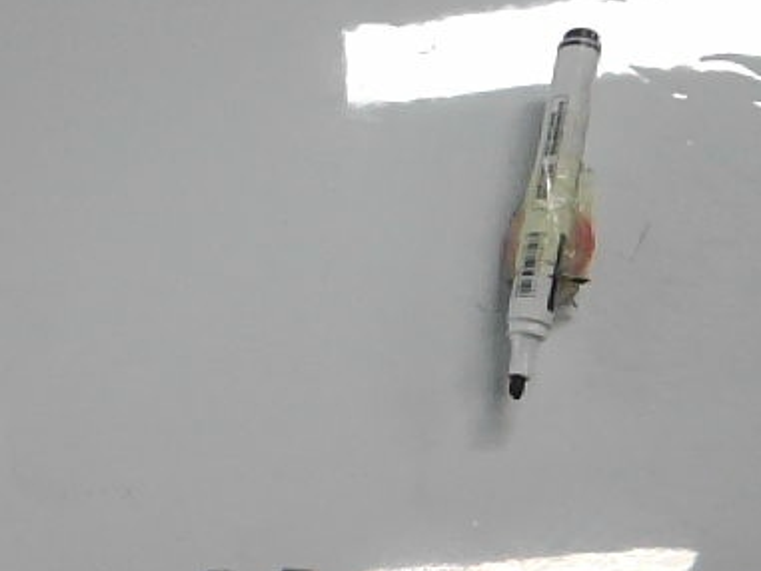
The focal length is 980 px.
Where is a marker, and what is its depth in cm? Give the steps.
Pixel: (550, 234)
Endpoints: (517, 211), (585, 216)
Size in pixels = √((585 - 517)² + (216 - 211)²) = 68 px
Real size ≈ 2.3 cm
Depth = focal length × real size / size in pixels = 980 × 2.3 / 68 = 33.1 cm
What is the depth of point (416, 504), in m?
0.331
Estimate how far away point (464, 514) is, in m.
0.330
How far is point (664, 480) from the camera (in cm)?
33.1
